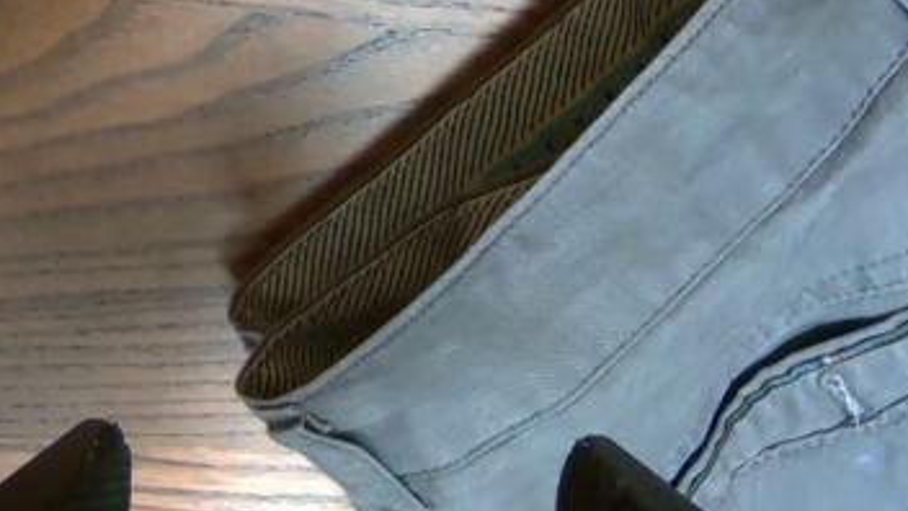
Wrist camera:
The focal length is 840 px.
The approach depth from the fingertips to the stitched back pocket seen at (860, 367) is about 11.6 cm.
To be in line with the grey cloth seen at (769, 246), the fingertips should slide 10.6 cm to the right.
Aligning the TCP with the stitched back pocket seen at (860, 367) requires a shift to the right.
For the fingertips to be even with the grey cloth seen at (769, 246), the arm must advance 10.9 cm.
